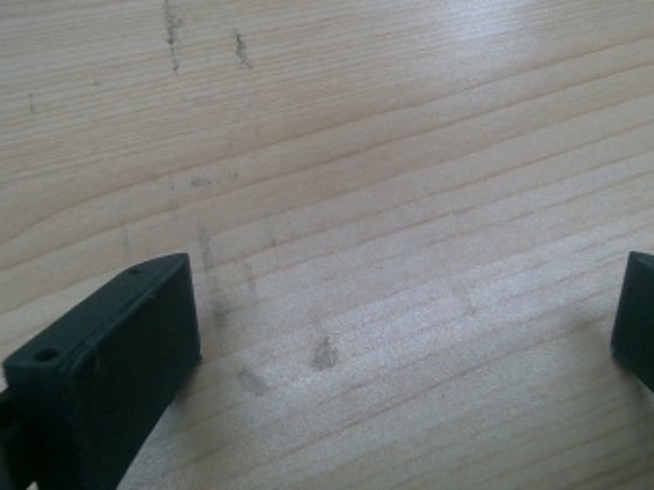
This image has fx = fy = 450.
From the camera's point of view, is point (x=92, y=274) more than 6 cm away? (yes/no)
Yes

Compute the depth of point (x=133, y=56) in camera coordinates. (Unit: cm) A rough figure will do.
14 cm

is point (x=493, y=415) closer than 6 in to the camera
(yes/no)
Yes

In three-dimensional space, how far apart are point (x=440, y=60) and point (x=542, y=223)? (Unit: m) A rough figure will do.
0.06 m

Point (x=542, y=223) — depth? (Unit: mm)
110 mm

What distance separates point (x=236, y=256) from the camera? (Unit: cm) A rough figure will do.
11 cm

